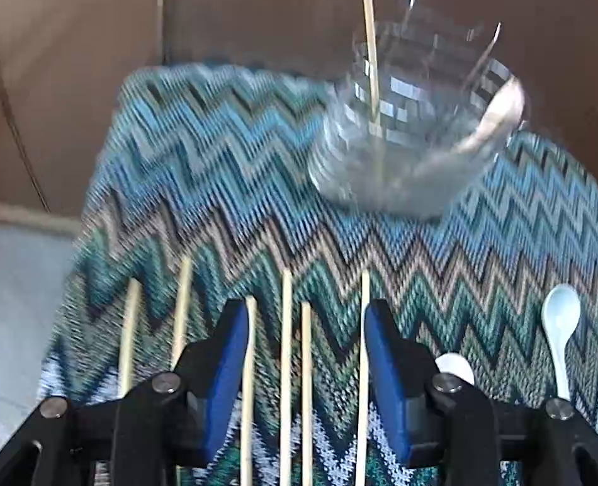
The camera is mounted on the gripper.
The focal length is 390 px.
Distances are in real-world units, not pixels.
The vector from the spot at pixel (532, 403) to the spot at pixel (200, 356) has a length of 0.300 m.
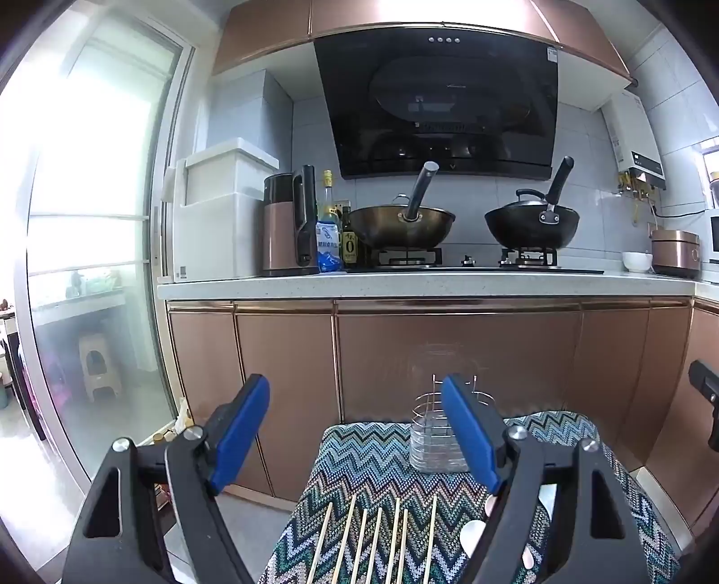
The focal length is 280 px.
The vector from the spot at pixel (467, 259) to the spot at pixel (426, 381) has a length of 0.319 m.
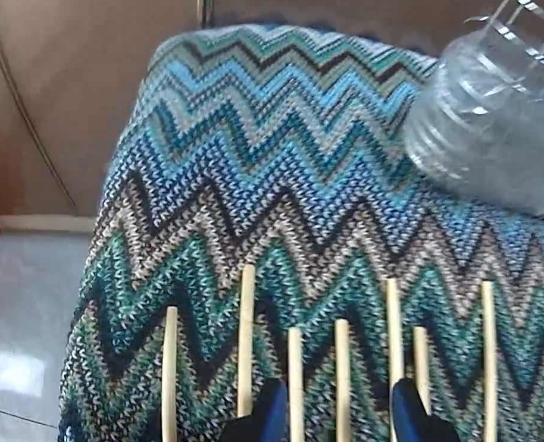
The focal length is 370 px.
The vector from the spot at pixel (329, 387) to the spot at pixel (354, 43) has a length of 0.275 m.
